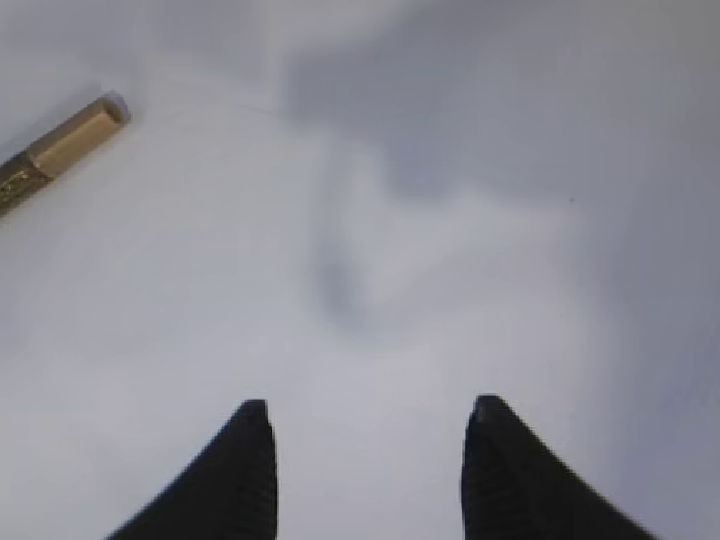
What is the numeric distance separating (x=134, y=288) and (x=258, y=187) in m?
0.061

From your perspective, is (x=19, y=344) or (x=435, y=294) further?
(x=19, y=344)

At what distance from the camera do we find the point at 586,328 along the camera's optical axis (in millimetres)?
241

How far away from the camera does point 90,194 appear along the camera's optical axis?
25.8cm

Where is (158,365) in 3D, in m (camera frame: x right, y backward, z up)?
(-0.076, -0.266, -0.036)

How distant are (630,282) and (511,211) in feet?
0.154

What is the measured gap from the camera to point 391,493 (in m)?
0.260

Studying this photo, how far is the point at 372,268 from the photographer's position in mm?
248

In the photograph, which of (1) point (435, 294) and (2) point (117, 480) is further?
(2) point (117, 480)

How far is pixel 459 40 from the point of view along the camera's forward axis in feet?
0.759

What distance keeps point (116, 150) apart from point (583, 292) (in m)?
0.173

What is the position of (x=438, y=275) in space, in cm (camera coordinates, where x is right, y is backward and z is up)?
(2.8, -24.5, -0.2)

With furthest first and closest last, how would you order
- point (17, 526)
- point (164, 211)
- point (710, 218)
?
point (17, 526) → point (164, 211) → point (710, 218)

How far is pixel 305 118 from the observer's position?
24.3cm

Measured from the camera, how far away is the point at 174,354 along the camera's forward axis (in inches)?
10.39

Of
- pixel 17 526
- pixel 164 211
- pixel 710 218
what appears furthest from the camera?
pixel 17 526

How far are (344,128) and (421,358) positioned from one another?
86mm

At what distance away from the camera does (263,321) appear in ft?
0.842

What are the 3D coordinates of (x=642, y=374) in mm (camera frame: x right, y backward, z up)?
(97, -240, -36)

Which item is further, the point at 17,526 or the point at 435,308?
the point at 17,526

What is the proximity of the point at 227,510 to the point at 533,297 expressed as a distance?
176 mm

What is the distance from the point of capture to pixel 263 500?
104 millimetres

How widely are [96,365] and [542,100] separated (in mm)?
189
